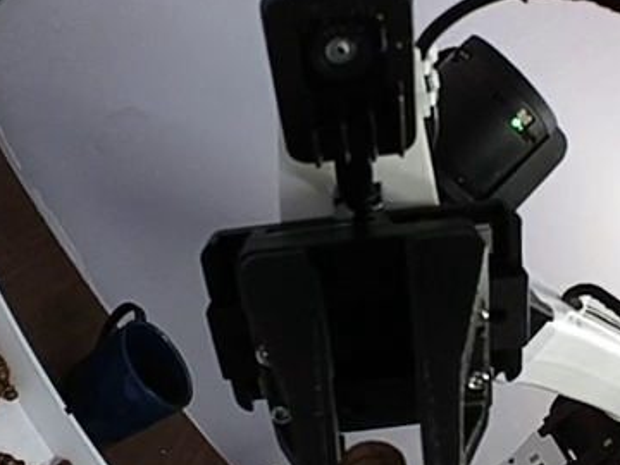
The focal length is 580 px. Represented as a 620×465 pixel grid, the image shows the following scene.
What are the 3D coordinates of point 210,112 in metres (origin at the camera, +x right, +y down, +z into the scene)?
(-0.112, -0.133, 0.635)

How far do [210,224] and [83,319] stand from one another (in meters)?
0.179

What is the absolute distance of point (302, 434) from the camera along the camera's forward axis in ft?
0.386

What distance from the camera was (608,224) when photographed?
2.025ft

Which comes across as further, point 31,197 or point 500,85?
point 31,197

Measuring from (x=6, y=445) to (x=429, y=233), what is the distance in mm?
377

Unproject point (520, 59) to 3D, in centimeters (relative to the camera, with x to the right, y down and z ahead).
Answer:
(23.2, -19.4, 59.6)

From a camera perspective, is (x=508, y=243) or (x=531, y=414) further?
(x=531, y=414)

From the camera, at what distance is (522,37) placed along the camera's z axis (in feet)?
1.939

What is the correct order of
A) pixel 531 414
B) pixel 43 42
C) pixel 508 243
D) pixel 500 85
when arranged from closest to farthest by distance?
1. pixel 508 243
2. pixel 500 85
3. pixel 43 42
4. pixel 531 414

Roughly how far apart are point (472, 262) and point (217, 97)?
532 mm

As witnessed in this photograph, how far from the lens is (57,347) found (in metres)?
0.509

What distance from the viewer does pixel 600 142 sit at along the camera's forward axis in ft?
1.974

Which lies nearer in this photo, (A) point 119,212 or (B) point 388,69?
(B) point 388,69

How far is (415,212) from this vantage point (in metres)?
0.181

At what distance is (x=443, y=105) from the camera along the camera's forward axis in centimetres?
23.3

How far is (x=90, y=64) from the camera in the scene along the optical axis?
0.637m

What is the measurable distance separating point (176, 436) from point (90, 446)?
0.641 ft

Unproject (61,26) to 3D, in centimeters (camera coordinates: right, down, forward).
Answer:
(-30.6, -24.5, 63.2)

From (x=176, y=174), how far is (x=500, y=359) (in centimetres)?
51.8

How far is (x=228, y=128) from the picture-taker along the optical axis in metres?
0.637

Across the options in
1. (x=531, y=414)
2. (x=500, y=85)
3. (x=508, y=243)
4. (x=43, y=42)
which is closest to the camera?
(x=508, y=243)

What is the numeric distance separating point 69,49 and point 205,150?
0.215 meters
